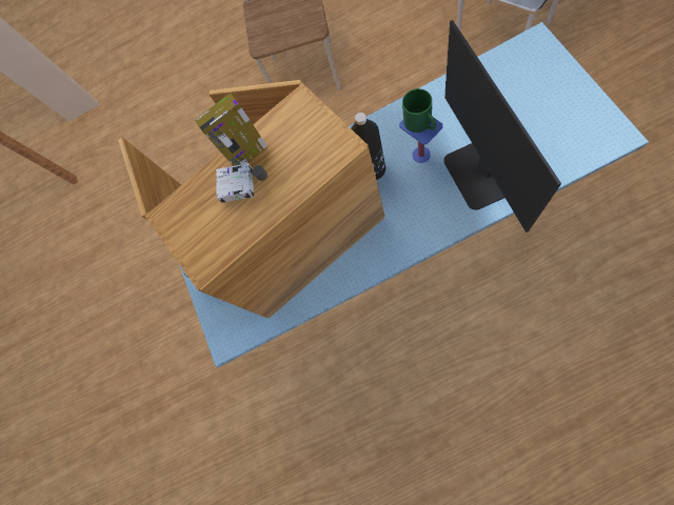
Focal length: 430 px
Q: Distance, the monitor @ <492, 141> to the box @ <231, 130>, in feet?
A: 2.3
Q: distance from camera to the monitor @ <492, 141>, in feet?
A: 3.9
Q: Need depth of the point at <435, 466> from the camera. Measure in feet.
A: 6.6
